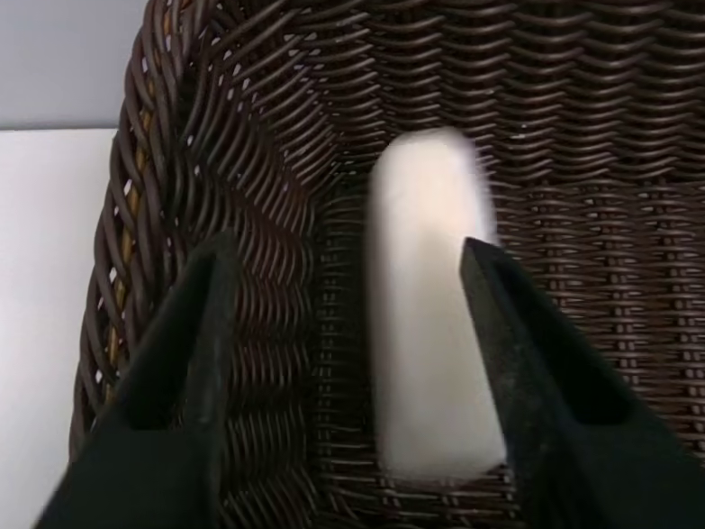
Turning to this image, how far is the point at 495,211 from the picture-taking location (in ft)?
0.741

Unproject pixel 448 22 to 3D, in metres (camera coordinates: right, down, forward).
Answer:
(0.027, -0.069, 0.170)

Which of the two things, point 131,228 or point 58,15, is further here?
point 58,15

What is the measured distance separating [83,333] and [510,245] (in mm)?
153

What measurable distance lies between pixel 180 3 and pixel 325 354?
126mm

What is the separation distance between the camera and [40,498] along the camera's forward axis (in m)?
0.221

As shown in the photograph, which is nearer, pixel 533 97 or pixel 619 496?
pixel 619 496

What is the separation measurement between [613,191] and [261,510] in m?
0.169

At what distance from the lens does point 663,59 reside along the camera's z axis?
0.582ft

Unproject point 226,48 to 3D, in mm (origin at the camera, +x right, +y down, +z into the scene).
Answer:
(-36, -61, 163)

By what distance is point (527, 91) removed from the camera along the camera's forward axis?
192 mm

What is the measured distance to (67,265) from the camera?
0.824 feet

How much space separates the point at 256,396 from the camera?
0.583 feet

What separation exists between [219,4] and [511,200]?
0.424 feet

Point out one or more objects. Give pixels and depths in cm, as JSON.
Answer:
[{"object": "white block", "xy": [429, 303], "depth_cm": 18.1}]

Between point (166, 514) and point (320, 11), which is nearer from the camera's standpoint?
point (166, 514)

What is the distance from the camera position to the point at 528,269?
0.219 meters

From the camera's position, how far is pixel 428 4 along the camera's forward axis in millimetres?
164
